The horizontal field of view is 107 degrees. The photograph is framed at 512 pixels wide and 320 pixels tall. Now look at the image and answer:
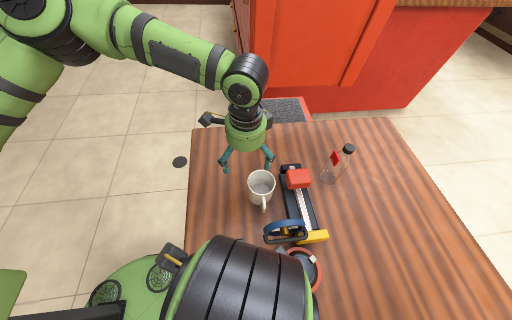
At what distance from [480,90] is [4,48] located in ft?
12.699

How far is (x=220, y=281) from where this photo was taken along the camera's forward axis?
0.083 meters

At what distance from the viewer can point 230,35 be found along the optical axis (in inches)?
113.30

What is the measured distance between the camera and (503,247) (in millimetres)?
1348

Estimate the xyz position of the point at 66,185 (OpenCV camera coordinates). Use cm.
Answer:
(-142.7, 19.2, 144.3)

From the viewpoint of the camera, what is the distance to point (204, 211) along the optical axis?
2.100 feet

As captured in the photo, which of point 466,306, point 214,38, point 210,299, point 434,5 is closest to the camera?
point 210,299

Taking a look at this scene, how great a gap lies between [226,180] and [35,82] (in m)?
0.518

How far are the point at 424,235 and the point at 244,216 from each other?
59.7 cm

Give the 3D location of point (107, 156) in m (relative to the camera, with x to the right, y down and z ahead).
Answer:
(-1.241, -0.029, 1.601)

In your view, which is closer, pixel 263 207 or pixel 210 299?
pixel 210 299

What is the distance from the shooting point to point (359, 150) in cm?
81.8

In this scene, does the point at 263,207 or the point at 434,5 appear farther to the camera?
the point at 434,5

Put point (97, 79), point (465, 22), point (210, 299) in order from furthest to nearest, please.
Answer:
point (97, 79), point (465, 22), point (210, 299)

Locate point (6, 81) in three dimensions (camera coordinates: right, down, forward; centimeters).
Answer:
(-31.7, -10.0, 24.4)

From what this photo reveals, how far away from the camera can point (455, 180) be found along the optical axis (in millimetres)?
1639

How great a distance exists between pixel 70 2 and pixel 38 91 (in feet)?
0.429

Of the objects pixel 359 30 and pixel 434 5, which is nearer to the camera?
pixel 359 30

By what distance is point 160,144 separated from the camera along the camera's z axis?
1.696 meters

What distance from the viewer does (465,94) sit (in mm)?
2338

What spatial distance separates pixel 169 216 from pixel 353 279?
3.936 ft

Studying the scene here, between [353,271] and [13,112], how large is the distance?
2.606 ft

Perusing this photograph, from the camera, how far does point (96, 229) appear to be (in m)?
1.282
